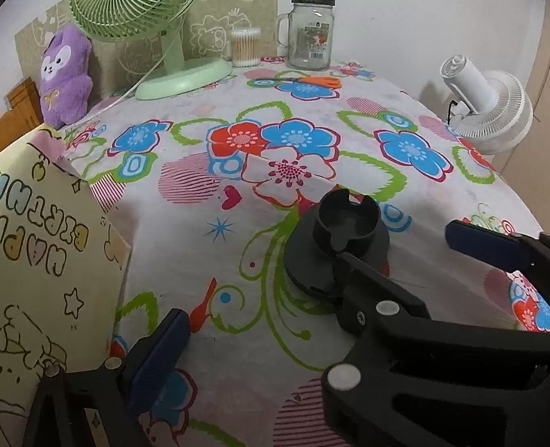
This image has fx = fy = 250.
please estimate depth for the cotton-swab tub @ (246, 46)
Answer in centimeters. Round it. I'd estimate 37 cm.
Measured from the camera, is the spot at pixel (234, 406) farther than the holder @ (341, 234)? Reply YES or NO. NO.
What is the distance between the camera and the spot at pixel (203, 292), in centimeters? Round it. 12 cm or so.
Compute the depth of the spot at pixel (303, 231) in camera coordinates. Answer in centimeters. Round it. Its depth is about 14 cm.
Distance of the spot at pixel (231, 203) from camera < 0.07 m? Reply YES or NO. NO.
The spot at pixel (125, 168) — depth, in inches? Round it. About 8 in from the camera.
